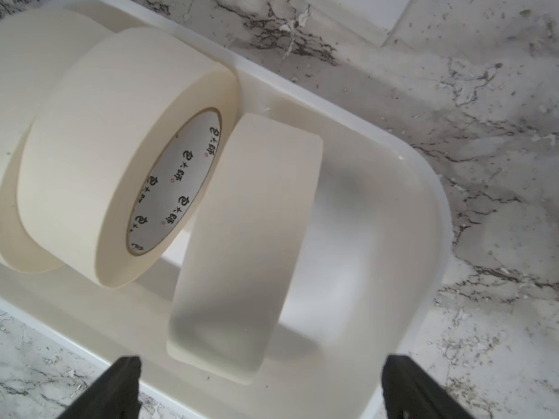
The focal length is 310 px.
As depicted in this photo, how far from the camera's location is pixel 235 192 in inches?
4.20

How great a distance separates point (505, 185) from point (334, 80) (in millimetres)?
133

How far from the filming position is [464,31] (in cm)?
21.6

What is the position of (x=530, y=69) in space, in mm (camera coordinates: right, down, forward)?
(166, -88, 219)

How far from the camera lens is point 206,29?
0.210 m

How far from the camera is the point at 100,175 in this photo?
9.8cm

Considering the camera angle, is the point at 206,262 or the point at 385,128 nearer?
the point at 206,262

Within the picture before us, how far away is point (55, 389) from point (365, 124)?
0.273 m

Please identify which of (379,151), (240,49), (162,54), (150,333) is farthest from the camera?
(240,49)

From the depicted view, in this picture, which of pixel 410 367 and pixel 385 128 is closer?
pixel 410 367

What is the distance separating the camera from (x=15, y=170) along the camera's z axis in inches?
3.87

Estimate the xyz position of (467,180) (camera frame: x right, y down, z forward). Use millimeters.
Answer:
(126, -18, 220)

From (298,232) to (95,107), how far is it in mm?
81

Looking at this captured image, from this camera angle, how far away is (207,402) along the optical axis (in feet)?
0.532

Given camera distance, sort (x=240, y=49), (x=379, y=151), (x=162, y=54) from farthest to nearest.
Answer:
1. (x=240, y=49)
2. (x=379, y=151)
3. (x=162, y=54)

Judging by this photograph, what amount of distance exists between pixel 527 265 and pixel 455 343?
0.069 meters

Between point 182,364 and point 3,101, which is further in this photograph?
point 182,364

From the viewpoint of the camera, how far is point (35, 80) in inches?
3.88

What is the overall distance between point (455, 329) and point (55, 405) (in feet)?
0.961

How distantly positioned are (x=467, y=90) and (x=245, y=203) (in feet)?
0.629

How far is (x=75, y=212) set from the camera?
0.330 feet

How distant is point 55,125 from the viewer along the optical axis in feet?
0.318

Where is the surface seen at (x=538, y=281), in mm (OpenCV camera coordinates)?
(174, 45, 225)
